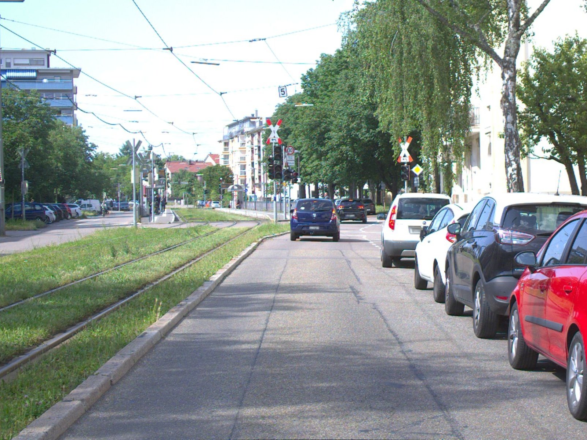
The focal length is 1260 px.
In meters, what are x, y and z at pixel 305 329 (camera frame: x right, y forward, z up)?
(0.14, 14.19, -1.23)

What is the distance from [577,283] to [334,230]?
3406cm

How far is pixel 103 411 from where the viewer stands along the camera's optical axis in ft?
29.0

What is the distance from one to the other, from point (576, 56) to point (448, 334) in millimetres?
28804

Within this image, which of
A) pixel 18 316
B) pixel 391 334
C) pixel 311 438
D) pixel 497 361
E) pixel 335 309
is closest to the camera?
pixel 311 438

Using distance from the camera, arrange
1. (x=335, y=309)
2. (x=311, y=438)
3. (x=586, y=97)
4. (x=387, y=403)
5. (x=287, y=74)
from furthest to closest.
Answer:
(x=287, y=74)
(x=586, y=97)
(x=335, y=309)
(x=387, y=403)
(x=311, y=438)

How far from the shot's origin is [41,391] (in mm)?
9927

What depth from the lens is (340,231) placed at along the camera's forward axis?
43360 millimetres

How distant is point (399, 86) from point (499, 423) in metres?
33.6

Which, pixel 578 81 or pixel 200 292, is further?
pixel 578 81

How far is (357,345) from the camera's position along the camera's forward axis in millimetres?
12845

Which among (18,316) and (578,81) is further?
(578,81)

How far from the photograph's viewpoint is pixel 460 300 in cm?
1592

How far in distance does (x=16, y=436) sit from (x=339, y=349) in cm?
544

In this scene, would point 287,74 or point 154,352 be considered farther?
point 287,74

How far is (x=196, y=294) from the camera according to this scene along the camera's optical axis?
18.7 meters

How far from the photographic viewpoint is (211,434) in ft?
26.4

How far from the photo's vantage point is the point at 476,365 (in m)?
11.5

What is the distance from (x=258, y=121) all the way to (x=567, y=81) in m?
22.1

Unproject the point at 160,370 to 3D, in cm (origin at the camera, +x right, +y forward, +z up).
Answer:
(-115, 1092, -129)

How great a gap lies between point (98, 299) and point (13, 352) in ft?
20.1

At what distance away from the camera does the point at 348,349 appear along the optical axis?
40.9ft

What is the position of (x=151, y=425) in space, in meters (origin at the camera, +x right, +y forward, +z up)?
(-0.94, 8.32, -1.35)
